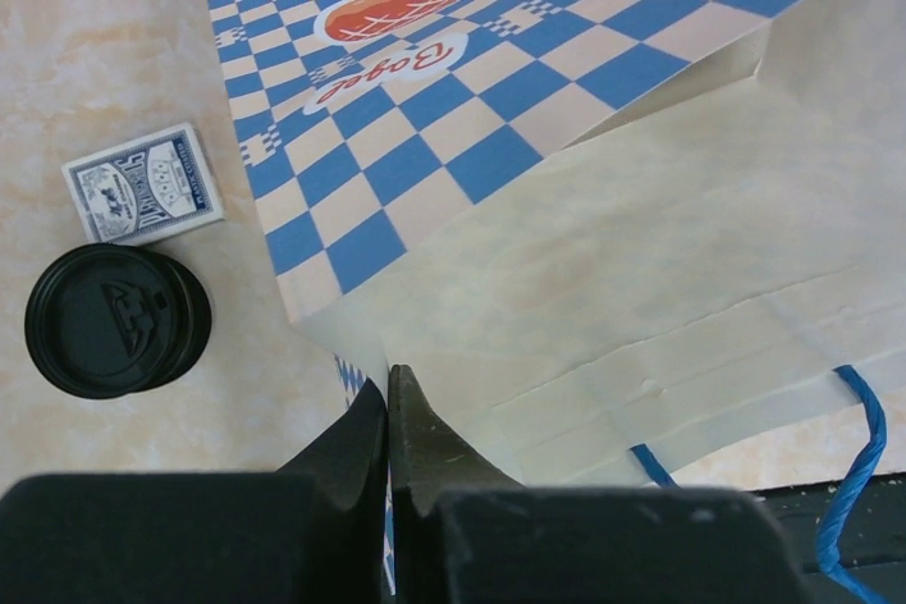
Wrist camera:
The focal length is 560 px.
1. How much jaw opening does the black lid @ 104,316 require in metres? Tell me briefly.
About 0.089 meters across.
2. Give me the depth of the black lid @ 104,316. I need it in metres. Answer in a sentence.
It's 0.335 meters away.
